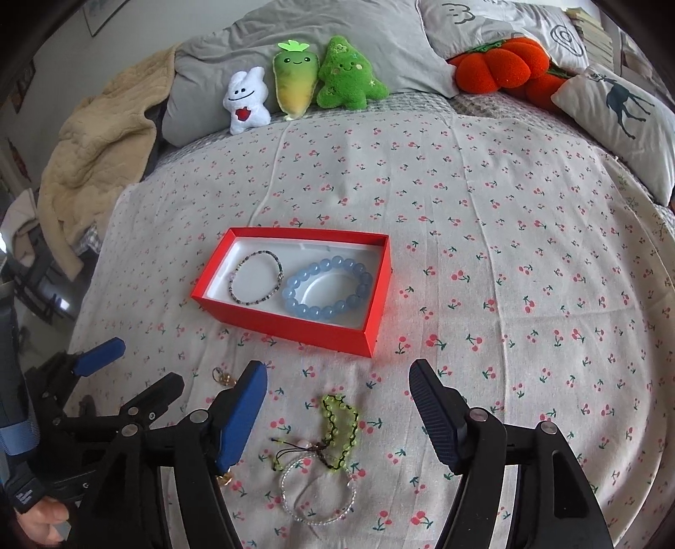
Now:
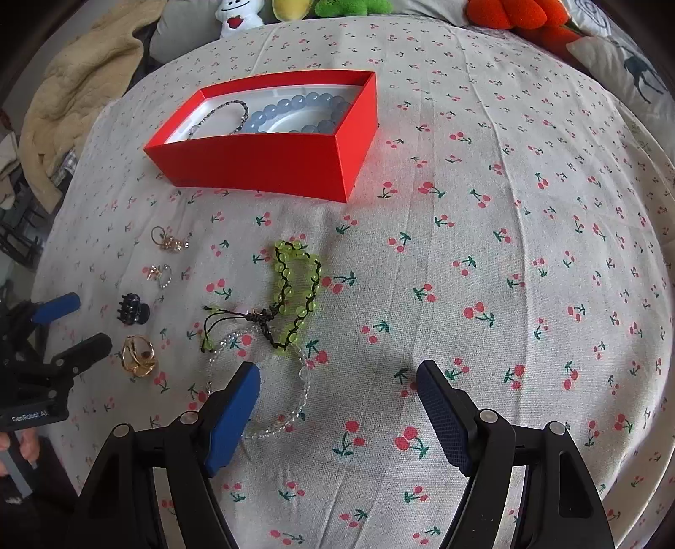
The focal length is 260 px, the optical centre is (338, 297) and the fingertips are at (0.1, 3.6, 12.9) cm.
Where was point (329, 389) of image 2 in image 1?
[368, 493]
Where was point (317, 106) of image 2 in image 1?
[343, 269]
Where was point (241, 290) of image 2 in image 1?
[299, 427]
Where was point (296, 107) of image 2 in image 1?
[324, 269]
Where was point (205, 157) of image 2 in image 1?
[252, 319]
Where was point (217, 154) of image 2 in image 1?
[264, 321]
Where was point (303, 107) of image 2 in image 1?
[331, 269]
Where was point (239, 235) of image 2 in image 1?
[290, 384]
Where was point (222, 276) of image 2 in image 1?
[282, 416]
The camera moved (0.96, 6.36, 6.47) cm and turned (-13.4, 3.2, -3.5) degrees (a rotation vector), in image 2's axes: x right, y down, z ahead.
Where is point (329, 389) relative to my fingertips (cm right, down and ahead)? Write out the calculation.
Match in image 1: (368, 493)
Lens distortion: too large to triangulate
Estimated depth ≈ 12.2 cm
Right of the camera ≈ -0.5 cm
Down from the camera ≈ 4.5 cm
From the fingertips = (right, down, depth) − fingertips = (-0.5, 4.5, 12.2) − (0.1, 3.6, 12.9) = (-0.6, 0.9, -0.7) cm
If I closed now, would that point be between the fingertips? yes
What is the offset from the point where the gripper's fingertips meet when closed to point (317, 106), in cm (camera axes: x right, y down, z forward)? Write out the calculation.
Match in image 1: (343, 269)
Lens distortion: too large to triangulate
Estimated depth ≈ 14.9 cm
Right of the camera ≈ -1.5 cm
Down from the camera ≈ -13.6 cm
From the fingertips = (right, down, depth) − fingertips = (-1.5, -13.6, 14.9) − (0.1, 3.6, 12.9) = (-1.6, -17.2, 2.0) cm
If I closed now, would that point be between the fingertips? no
